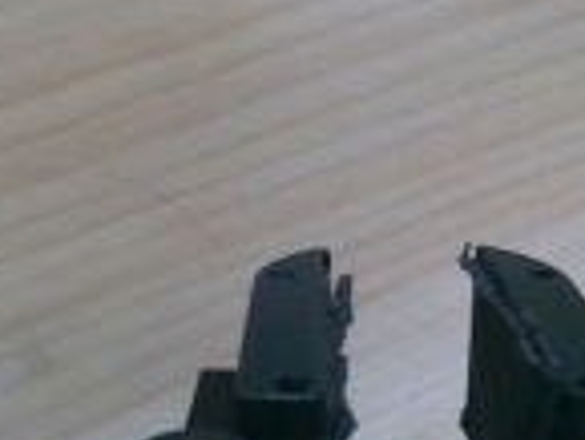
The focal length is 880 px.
farther from viewpoint the surface at (566, 34) vs the surface at (66, 195)	the surface at (566, 34)
the surface at (131, 211) to the surface at (127, 135) straight line	1.9 cm
nearer to lens (the surface at (453, 171) / the surface at (316, 401))	the surface at (316, 401)
the surface at (102, 328) range from camera	16.1 cm
viewer distance to the surface at (127, 135)	18.6 cm
depth reading for the surface at (131, 211)	17.5 cm
